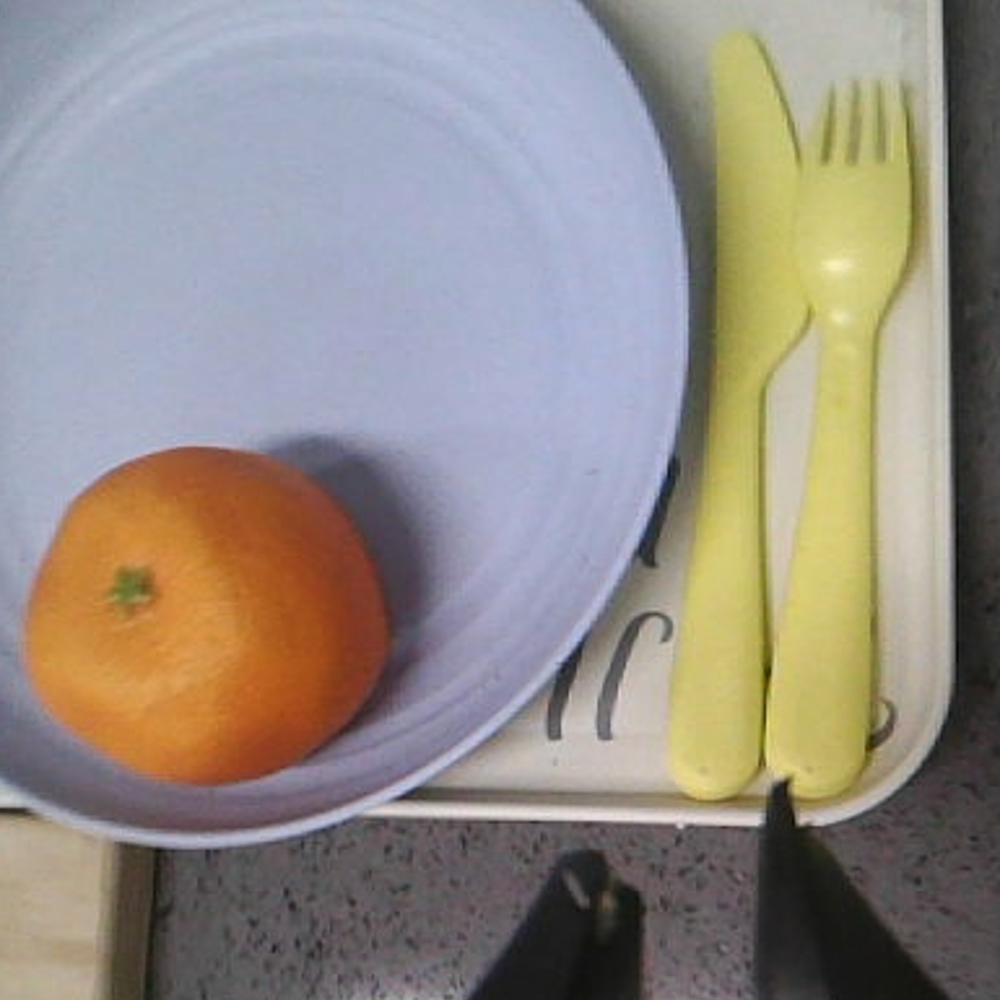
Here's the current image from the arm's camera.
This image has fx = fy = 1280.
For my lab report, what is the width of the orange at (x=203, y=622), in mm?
71
